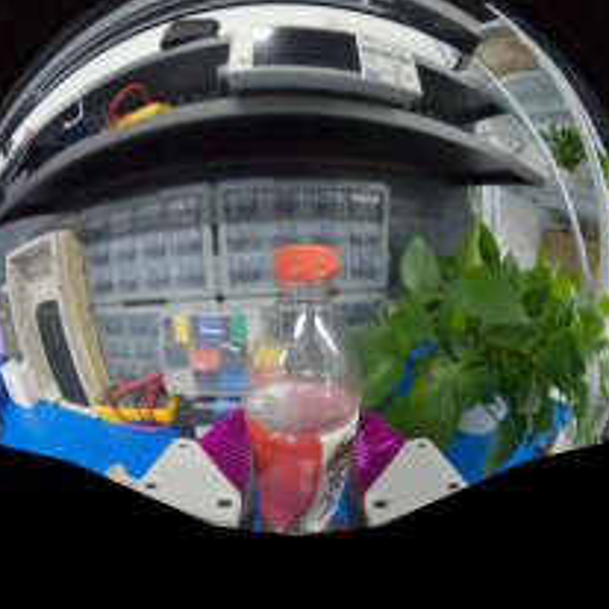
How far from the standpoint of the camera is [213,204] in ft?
1.150

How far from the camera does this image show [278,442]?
0.307 ft

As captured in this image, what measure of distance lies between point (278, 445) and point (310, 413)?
0.021 m

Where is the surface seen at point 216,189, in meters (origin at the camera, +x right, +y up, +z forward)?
(-0.132, 0.173, 0.344)

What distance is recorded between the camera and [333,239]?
15.58 inches

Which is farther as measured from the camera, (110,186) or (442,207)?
(442,207)

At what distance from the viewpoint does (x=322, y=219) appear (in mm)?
382

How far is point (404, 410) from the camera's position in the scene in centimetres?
21.8

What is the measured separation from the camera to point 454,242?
594 mm

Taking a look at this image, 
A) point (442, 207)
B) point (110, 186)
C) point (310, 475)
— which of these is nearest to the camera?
point (310, 475)

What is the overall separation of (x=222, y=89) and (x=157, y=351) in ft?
1.893

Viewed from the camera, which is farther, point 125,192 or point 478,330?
point 125,192

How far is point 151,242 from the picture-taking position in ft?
1.148

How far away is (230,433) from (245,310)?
279 mm

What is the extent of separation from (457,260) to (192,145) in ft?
1.314

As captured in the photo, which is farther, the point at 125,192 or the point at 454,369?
the point at 125,192

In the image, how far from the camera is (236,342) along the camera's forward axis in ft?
1.210

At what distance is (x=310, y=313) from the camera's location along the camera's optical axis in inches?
3.98

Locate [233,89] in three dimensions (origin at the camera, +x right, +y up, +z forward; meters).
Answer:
(-0.075, 0.232, 0.194)

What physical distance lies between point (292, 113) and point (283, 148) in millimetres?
180

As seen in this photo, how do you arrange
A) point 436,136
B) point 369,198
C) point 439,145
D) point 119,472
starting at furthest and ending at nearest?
point 369,198
point 439,145
point 436,136
point 119,472

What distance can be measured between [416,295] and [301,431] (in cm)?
23.0

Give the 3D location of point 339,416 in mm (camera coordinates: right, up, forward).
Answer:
(14, -45, 95)
